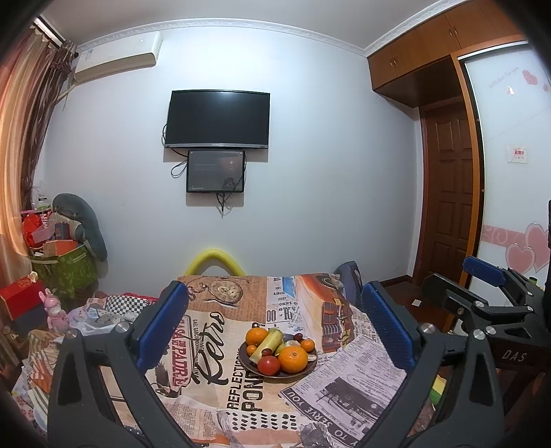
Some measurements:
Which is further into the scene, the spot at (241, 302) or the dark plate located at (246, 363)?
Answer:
the spot at (241, 302)
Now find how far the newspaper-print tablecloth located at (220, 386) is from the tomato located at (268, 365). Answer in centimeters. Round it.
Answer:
approx. 12 centimeters
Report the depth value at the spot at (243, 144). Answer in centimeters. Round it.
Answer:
approx. 137 centimeters
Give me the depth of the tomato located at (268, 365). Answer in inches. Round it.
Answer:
approx. 15 inches
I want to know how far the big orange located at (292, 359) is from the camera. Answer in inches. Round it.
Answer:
approx. 15 inches
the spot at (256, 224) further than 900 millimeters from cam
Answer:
yes
